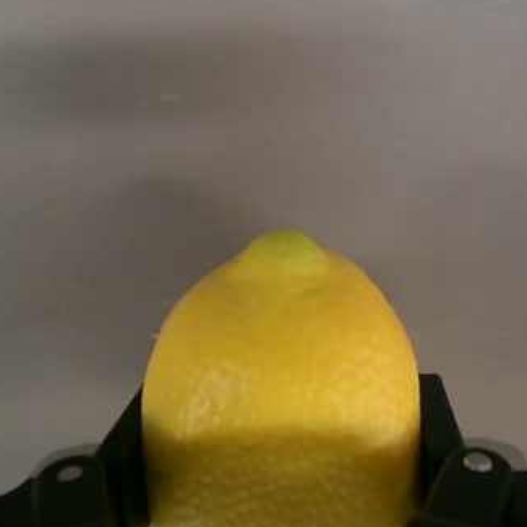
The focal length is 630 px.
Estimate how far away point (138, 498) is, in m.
0.125
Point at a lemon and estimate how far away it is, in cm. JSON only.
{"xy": [281, 389], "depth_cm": 11.4}
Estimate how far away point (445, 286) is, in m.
0.249
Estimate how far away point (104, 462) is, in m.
0.117
